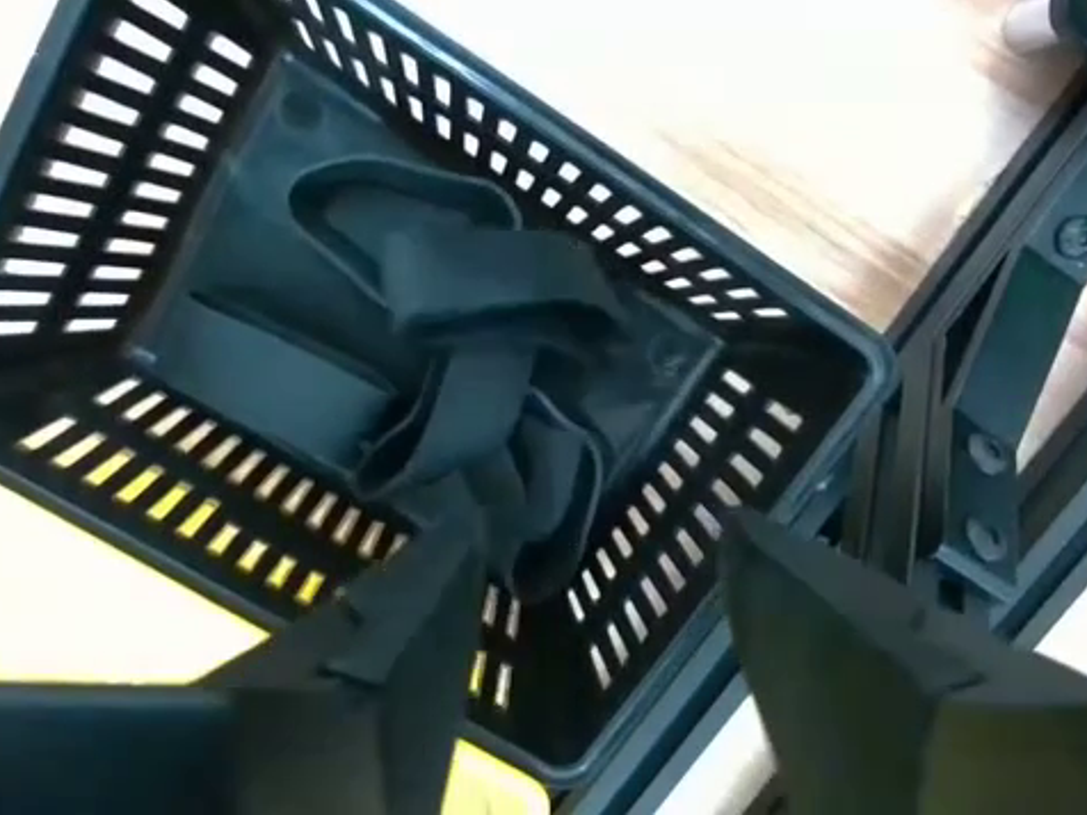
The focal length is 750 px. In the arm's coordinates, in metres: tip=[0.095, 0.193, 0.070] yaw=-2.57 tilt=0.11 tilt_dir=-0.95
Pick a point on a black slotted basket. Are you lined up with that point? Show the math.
Black slotted basket: at (74, 245)
Going straight down, the gripper lands at: (577, 406)
Gap right in the picture ≈ -0.104 m
Gap up in the picture ≈ 0.040 m
Picture right, in the arm's axes = (cos(yaw), sin(yaw)) = (cos(-2.57), sin(-2.57)) = (-0.841, -0.541)
Picture up, in the arm's axes = (-sin(yaw), cos(yaw)) = (0.541, -0.841)
Move = gap right · picture right + gap up · picture up = -0.104 · (-0.841, -0.541) + 0.040 · (0.541, -0.841) = (0.109, 0.023) m
New position = tip + move = (0.095, 0.193) + (0.109, 0.023) = (0.204, 0.216) m
Distance to move = √(0.109² + 0.023²) = 0.111 m
Lined up (within 0.02 m)? 0.111 ≥ 0.02, so no
